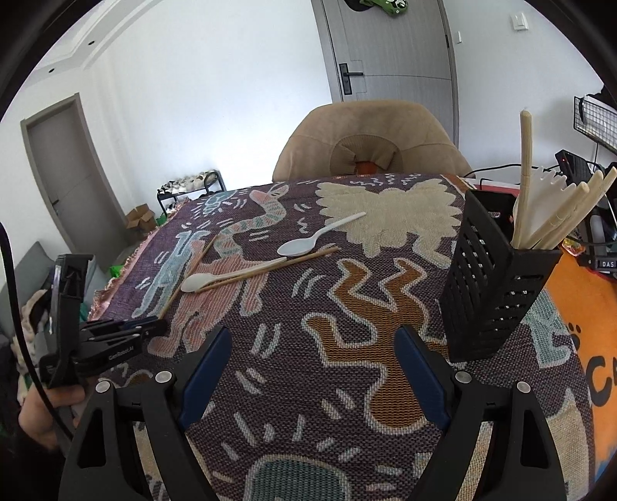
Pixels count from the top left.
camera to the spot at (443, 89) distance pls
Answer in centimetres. 108.3 centimetres
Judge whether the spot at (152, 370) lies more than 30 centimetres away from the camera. no
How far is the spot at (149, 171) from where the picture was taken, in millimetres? 1854 millimetres
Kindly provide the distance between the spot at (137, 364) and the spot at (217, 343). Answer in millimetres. 230 millimetres
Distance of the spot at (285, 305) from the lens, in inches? 9.9 inches
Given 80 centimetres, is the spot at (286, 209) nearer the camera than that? yes
